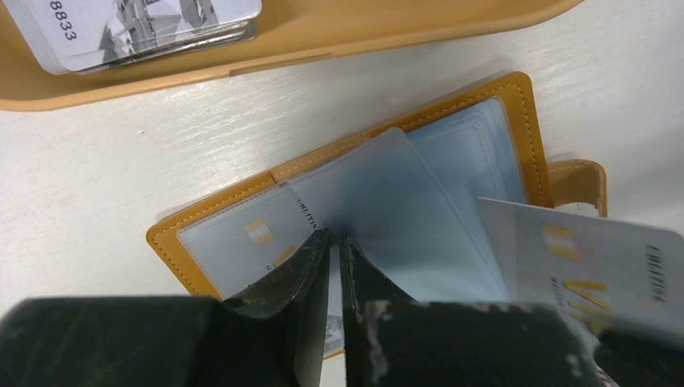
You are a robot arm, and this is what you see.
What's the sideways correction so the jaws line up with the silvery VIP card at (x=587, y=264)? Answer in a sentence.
The off-center distance of the silvery VIP card at (x=587, y=264) from the gripper centerline is 7.5 cm right.
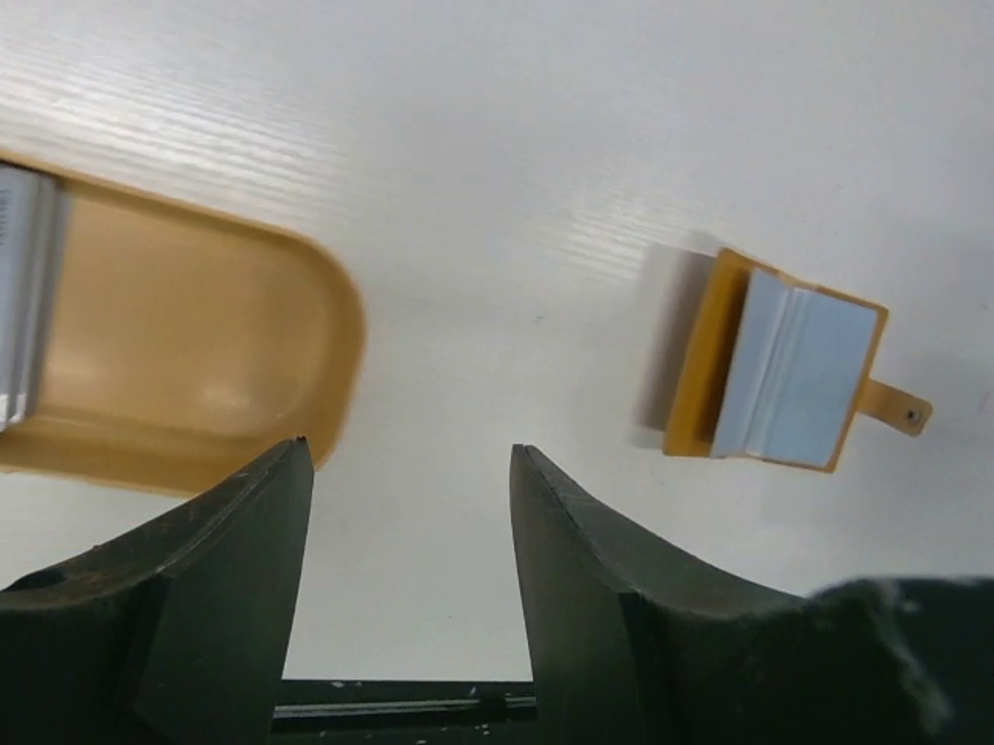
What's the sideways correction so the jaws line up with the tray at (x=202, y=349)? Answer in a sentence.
The off-center distance of the tray at (x=202, y=349) from the gripper centerline is 8.9 cm left.
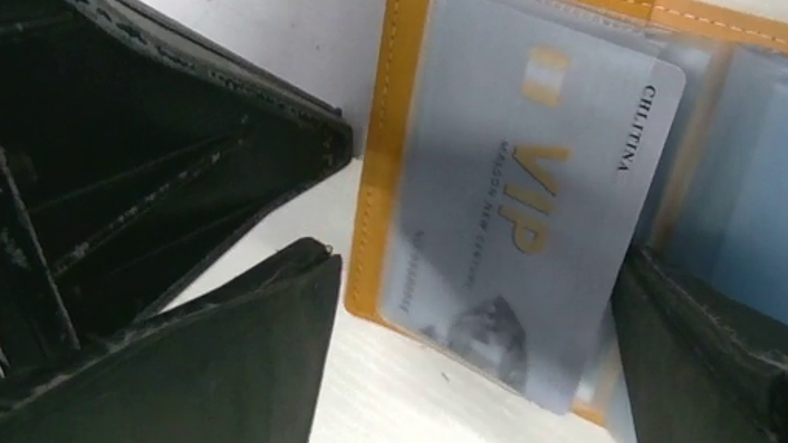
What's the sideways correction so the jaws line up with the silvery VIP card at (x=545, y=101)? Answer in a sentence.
The off-center distance of the silvery VIP card at (x=545, y=101) from the gripper centerline is 1.6 cm right.
